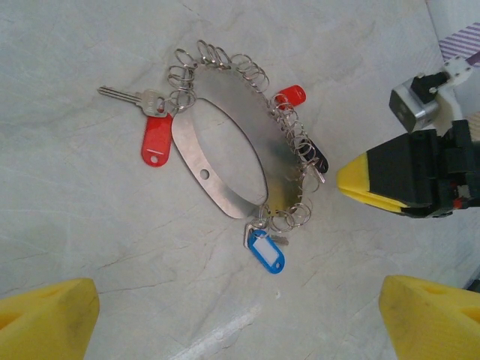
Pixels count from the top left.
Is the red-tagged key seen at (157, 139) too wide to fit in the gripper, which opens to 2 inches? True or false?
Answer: False
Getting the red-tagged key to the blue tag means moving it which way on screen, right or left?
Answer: Right
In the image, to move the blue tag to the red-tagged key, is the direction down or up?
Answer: Up
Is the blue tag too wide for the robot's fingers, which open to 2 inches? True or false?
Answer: False
